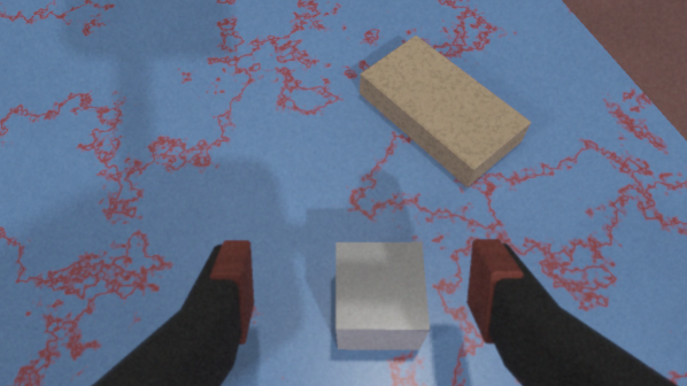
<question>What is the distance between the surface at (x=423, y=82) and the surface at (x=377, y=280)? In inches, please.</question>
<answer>3.8 inches.</answer>
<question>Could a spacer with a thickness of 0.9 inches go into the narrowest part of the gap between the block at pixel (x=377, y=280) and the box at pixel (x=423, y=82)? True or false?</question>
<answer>True.</answer>
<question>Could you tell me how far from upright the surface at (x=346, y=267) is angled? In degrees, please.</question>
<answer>90°.</answer>
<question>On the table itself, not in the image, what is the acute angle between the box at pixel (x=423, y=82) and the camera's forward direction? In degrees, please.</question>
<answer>39°.</answer>
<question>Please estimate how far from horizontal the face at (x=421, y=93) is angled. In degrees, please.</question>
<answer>0°.</answer>
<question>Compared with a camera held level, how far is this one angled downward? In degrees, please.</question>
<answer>62°.</answer>
